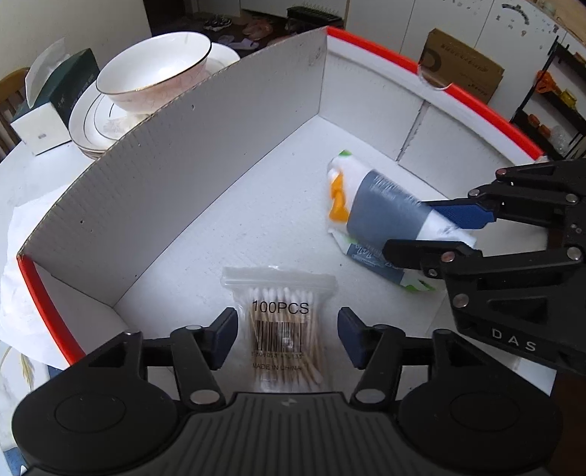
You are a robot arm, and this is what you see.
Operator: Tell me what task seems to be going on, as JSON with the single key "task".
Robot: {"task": "handling small packaged items in a white container with grippers"}
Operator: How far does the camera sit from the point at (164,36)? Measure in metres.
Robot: 0.220 m
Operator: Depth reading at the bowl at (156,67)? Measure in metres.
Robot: 0.227 m
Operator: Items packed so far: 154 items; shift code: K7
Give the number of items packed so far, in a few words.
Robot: 154 items
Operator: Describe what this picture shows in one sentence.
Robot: A black robotic gripper reaches into a white open container with a red-orange rim that holds a clear bag of cotton swabs, while another black gripper on the right holds a crumpled white, orange and green package.
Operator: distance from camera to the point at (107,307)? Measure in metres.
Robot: 0.173 m
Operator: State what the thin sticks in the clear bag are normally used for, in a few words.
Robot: Cleaning or applying makeup
